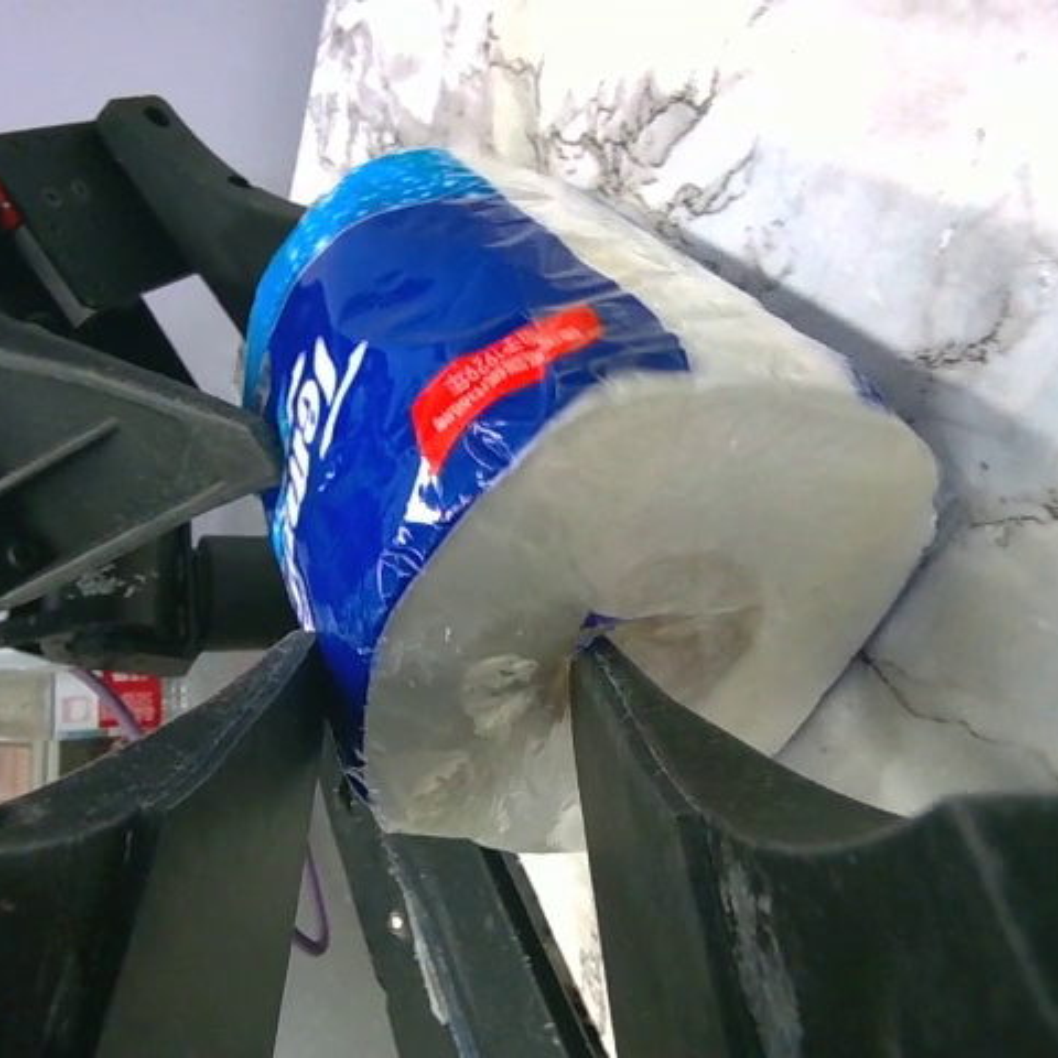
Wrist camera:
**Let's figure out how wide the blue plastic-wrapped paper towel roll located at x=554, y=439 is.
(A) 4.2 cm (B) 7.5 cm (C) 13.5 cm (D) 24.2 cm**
(C)

